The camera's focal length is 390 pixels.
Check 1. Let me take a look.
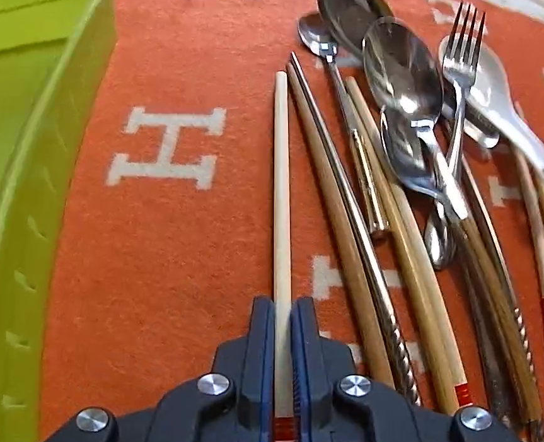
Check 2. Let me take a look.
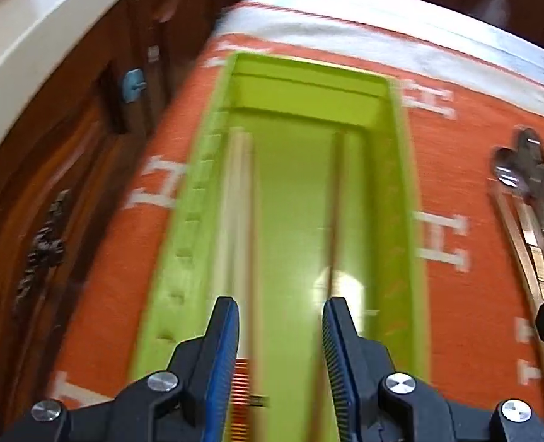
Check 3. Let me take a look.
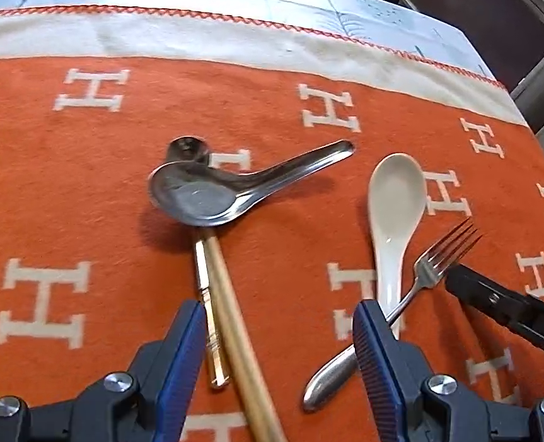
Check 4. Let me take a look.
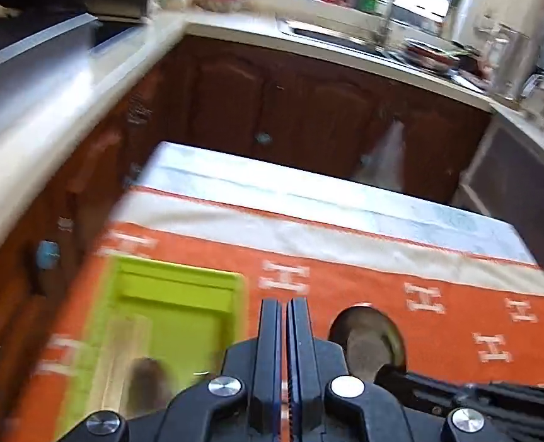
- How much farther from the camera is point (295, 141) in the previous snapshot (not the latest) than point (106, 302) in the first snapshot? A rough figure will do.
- 129 millimetres
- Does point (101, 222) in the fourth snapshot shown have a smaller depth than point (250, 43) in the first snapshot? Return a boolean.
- false
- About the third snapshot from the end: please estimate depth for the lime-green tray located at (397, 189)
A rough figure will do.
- roughly 214 millimetres
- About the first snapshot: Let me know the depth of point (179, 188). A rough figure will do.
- roughly 156 millimetres
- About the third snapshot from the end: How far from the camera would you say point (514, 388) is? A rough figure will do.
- roughly 186 millimetres
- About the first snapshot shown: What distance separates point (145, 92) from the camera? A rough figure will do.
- roughly 180 millimetres
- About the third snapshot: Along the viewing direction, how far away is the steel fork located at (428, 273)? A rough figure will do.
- roughly 233 millimetres
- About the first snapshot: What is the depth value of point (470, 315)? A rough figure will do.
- roughly 138 millimetres
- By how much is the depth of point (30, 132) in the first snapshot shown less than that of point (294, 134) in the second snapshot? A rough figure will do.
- 164 millimetres
